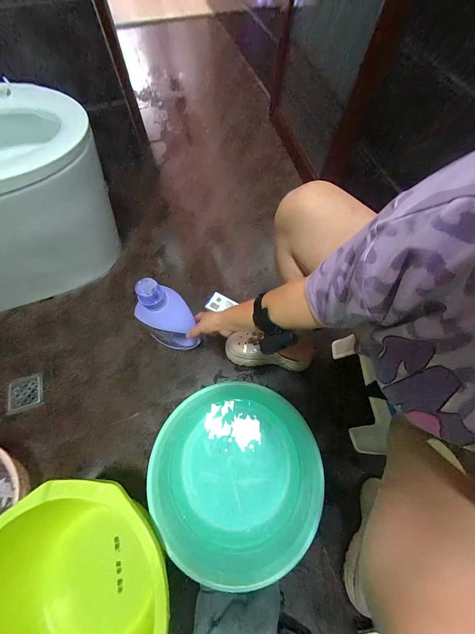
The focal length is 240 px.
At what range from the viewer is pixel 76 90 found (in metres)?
0.795

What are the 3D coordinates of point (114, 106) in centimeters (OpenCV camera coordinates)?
(-45.7, -78.3, 89.8)

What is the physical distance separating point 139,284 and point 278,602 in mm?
775

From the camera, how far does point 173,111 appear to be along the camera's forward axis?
1438mm

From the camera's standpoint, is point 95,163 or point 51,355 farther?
point 51,355

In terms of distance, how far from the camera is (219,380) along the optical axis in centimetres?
74.5

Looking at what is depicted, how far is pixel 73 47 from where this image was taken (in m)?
0.709

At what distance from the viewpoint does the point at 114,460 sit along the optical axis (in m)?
0.655

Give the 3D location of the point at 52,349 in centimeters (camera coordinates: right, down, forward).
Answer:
(-59.8, 10.8, 76.9)

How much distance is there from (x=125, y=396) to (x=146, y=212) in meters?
0.779

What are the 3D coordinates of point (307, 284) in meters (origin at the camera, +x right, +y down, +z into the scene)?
(0.115, -0.052, 0.394)

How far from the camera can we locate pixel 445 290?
203mm

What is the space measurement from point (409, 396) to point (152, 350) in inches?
27.01

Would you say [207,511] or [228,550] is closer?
[228,550]

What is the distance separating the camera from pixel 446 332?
8.74 inches

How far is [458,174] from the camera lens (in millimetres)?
184

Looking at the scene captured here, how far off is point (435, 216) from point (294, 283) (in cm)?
25.5

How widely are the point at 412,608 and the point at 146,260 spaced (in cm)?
96.3

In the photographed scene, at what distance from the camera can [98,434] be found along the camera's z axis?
68.1 centimetres

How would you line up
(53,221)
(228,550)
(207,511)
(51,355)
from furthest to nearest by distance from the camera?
(51,355) > (53,221) > (207,511) > (228,550)

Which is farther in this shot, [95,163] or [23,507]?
[95,163]

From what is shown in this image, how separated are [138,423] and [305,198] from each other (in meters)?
0.714

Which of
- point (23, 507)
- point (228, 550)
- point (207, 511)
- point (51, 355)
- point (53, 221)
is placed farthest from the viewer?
point (51, 355)
